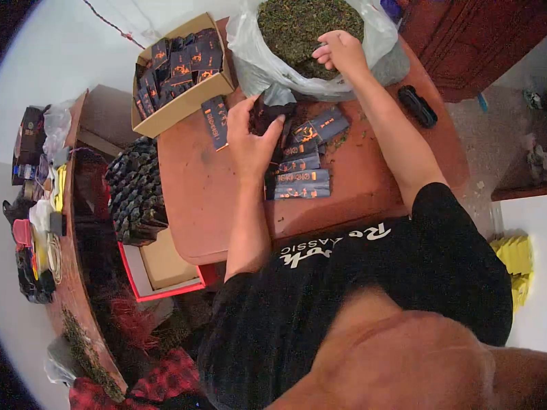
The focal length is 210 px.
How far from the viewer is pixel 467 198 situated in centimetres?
106.9

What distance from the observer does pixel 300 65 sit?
354mm

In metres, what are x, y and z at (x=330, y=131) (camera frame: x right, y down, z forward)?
(0.110, -0.146, 0.386)

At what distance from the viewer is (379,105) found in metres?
0.285

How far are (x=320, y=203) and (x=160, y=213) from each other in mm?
463

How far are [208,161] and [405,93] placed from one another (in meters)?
0.503

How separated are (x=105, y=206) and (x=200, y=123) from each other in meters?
0.531

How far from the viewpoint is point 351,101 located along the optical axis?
390 millimetres

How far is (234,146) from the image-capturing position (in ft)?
1.099

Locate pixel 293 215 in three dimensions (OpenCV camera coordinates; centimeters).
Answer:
(4.0, 2.2, 42.3)

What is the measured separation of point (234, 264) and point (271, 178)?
0.184 m

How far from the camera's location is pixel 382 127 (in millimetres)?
305

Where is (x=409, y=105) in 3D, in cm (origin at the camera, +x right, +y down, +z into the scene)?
(32.0, -24.0, 38.3)

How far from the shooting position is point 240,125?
318mm

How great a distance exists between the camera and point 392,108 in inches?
10.89

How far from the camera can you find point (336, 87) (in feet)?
1.112

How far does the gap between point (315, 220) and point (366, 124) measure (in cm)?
23.3
